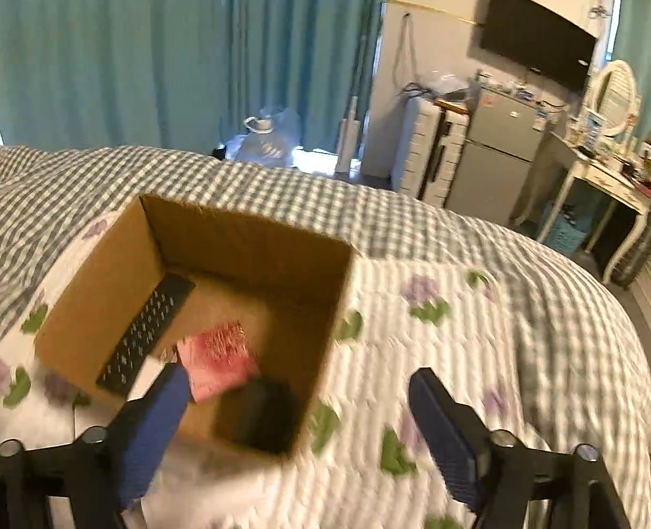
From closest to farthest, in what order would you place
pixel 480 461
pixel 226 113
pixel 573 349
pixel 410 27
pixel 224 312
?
pixel 480 461 < pixel 573 349 < pixel 224 312 < pixel 410 27 < pixel 226 113

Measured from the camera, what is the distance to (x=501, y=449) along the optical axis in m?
0.06

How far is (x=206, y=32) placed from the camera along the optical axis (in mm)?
1460

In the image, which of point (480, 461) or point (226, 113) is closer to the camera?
point (480, 461)

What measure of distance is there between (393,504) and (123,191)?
524mm

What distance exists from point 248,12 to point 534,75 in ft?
5.88

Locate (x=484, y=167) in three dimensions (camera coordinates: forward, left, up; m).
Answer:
(1.565, -0.851, 0.517)

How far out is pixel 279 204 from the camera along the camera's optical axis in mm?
460

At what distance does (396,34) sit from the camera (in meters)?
1.57

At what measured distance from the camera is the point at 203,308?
33.9 cm

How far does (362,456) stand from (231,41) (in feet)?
7.42

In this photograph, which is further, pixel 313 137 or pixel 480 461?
pixel 313 137

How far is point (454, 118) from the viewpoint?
142.6 centimetres

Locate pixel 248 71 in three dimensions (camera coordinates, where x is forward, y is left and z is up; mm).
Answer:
(1880, 480, 1287)

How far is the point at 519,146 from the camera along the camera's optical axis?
144.5 cm

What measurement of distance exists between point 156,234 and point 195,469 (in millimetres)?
244

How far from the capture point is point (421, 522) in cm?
18.1

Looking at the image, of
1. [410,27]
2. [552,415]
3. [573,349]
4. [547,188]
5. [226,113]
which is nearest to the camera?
[552,415]

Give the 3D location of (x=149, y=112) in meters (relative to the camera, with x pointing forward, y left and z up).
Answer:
(1.247, 0.789, 0.711)

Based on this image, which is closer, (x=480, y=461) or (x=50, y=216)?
(x=480, y=461)

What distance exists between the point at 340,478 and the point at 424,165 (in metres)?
1.62

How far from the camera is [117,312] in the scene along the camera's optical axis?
0.29 metres

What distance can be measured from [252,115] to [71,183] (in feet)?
6.26
